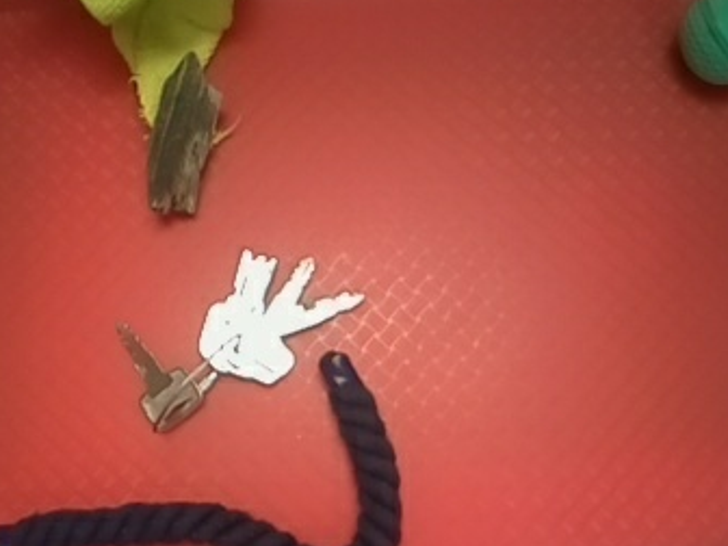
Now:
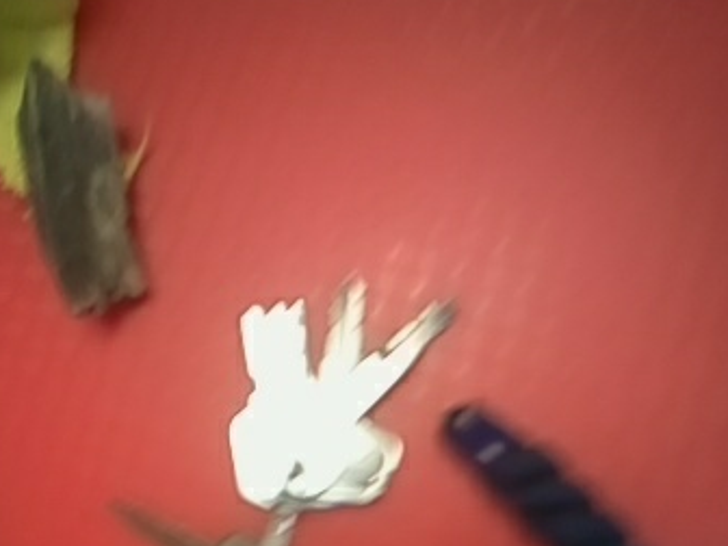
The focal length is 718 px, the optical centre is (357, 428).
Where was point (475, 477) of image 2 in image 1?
[328, 394]
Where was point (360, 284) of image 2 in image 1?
[313, 265]
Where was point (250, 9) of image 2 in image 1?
[325, 80]
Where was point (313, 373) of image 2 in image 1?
[265, 301]
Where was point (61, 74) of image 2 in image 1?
[202, 64]
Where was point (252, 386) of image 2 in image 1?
[232, 292]
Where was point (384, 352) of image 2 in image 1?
[307, 307]
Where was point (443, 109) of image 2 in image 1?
[405, 190]
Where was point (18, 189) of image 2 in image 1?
[149, 121]
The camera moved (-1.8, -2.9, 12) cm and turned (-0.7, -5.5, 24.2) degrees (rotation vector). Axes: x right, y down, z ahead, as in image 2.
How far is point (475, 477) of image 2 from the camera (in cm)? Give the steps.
In image 1: (328, 394)
Lens distortion: small
Corrected for the turn = (328, 394) rotated by (0.7, 5.5, -24.2) degrees = (382, 386)
Disparity in x = 382 - 475 = -93 px
Pixels from centre = 382 - 357 = 25 px
Depth = (focal length * move right - pixels from centre * move ahead) / disparity = (718 * (-1.8) - 25 * 12) / (-93) = (-1292.4 - 300) / (-93) = -1592.4 / (-93) = 17.1 cm
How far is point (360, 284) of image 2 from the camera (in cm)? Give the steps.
In image 1: (313, 265)
Lens distortion: small
Corrected for the turn = (313, 265) rotated by (0.7, 5.5, -24.2) degrees = (315, 275)
Disparity in x = 315 - 360 = -45 px
Pixels from centre = 315 - 357 = -42 px
Depth = (focal length * move right - pixels from centre * move ahead) / disparity = (718 * (-1.8) - (-42) * 12) / (-45) = (-1292.4 - (-504)) / (-45) = -788.4 / (-45) = 17.5 cm
